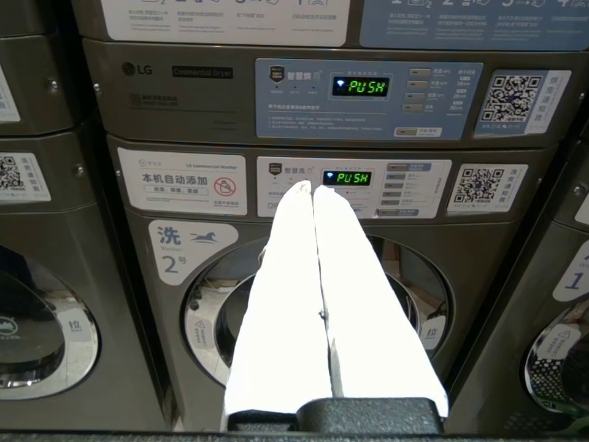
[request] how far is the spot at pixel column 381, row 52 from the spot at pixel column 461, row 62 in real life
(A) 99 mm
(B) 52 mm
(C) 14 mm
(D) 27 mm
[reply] A
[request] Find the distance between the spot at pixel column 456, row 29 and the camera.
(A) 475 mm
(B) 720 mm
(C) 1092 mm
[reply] A
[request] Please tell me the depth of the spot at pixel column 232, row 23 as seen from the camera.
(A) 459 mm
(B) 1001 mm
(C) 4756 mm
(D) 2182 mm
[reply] A
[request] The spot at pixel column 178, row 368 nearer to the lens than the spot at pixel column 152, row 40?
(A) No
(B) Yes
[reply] A
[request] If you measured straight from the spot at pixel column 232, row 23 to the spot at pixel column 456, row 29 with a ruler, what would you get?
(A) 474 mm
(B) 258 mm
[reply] B
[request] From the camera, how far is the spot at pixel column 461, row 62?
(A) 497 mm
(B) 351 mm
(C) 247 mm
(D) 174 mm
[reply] A
